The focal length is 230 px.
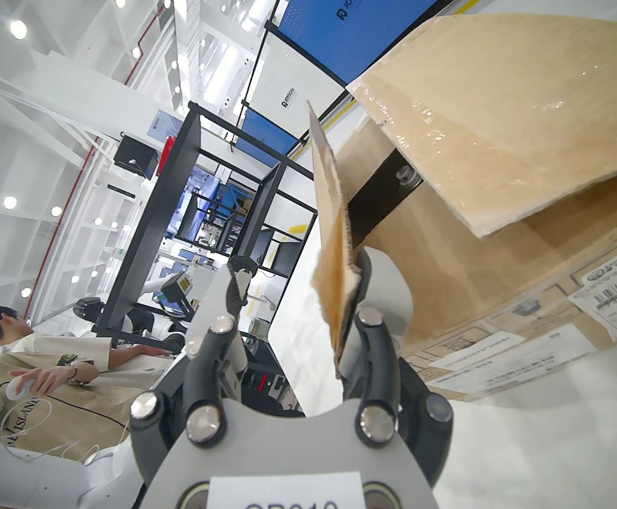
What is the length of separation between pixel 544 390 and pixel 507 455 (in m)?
0.07

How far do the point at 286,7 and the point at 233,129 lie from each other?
2.04 m

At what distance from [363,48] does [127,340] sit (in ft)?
9.16

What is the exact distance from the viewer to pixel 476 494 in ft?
0.64

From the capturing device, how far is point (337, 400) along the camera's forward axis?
15.62 inches

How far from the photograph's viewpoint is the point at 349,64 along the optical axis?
2222 millimetres

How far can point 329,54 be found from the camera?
2.17 meters

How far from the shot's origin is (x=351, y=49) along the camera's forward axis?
2063mm

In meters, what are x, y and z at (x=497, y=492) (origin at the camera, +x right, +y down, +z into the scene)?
(0.173, 0.203, 0.182)

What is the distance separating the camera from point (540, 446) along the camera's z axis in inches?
6.71

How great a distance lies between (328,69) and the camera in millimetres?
2330

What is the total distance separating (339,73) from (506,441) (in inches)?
118.51

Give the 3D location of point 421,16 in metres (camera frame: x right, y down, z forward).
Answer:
(0.951, -1.892, 1.630)

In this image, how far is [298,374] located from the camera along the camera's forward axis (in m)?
0.52

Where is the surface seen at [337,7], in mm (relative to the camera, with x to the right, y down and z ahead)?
(306, -2063, 1752)

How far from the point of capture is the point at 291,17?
192.7 centimetres
